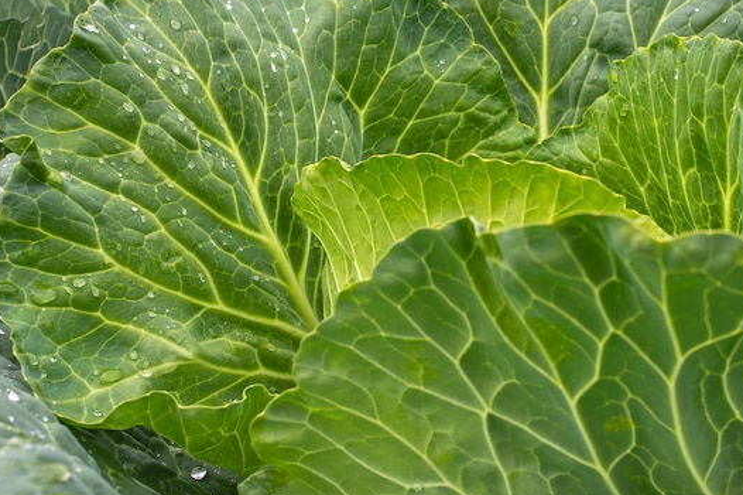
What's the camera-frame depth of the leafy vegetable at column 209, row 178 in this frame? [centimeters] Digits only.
73.8

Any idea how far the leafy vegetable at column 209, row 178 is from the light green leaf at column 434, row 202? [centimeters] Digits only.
12.6

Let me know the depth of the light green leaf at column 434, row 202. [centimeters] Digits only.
67.4

